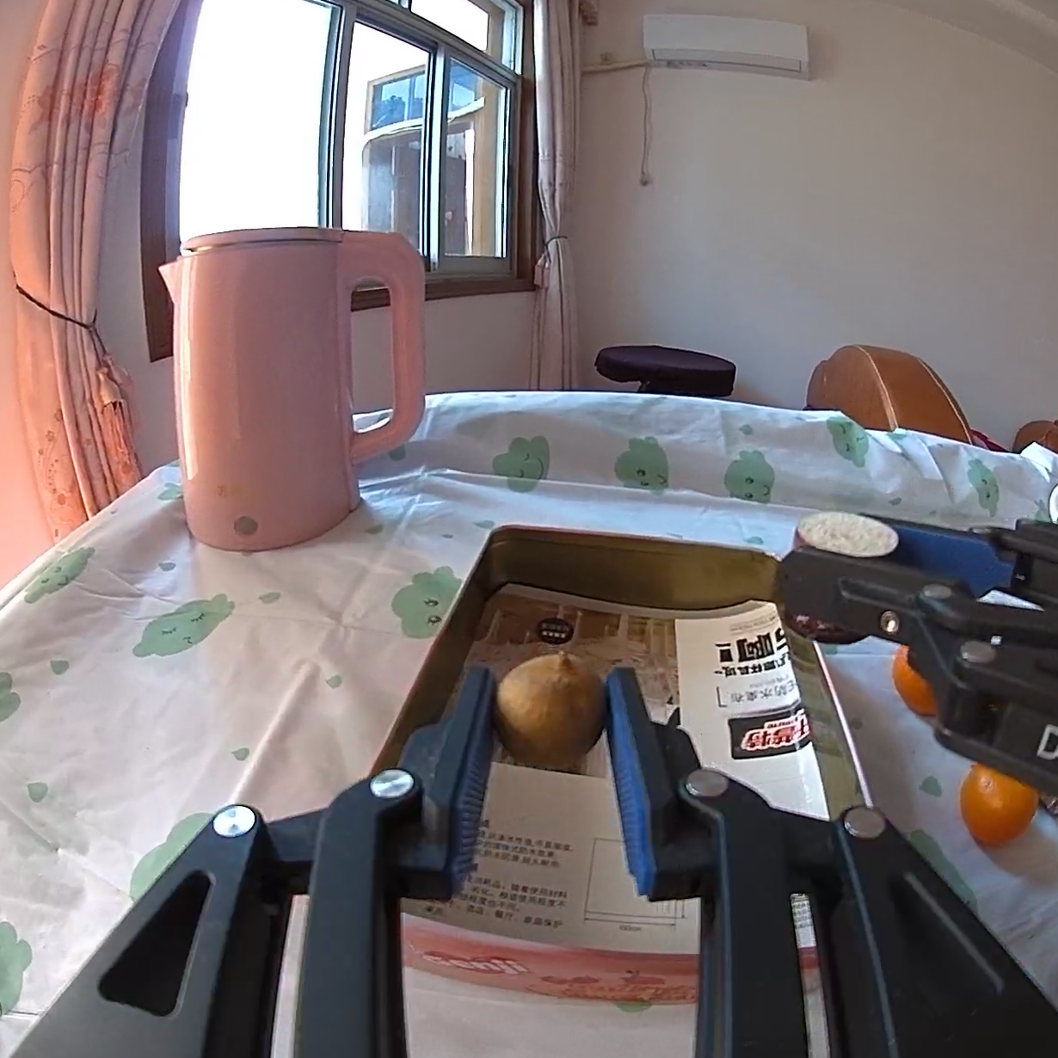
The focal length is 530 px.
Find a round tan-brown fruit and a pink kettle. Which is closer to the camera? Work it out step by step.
Round tan-brown fruit: at (547, 717), depth: about 10.2 cm
Pink kettle: at (270, 445), depth: about 30.3 cm
Comparison: 10.2 < 30.3
Closer to the camera: round tan-brown fruit
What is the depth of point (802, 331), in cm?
212.1
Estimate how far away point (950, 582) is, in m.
0.091
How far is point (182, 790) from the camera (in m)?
0.158
